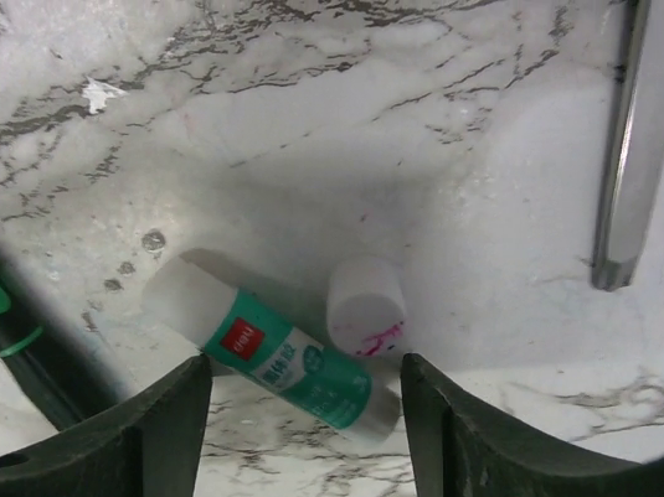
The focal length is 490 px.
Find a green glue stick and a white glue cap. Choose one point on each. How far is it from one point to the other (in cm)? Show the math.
Green glue stick: pixel (245, 335), depth ≈ 12.7 cm
White glue cap: pixel (366, 309), depth ≈ 11.8 cm
Offset in the image plane ≈ 3.2 cm
Depth offset = 12.7 − 11.8 = 0.9 cm
Straight-line distance = √(offset in the image plane² + depth offset²) = √(3.2² + 0.9²) = 3.3 cm
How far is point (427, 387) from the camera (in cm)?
12.1
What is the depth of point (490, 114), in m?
0.114
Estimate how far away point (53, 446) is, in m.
0.081
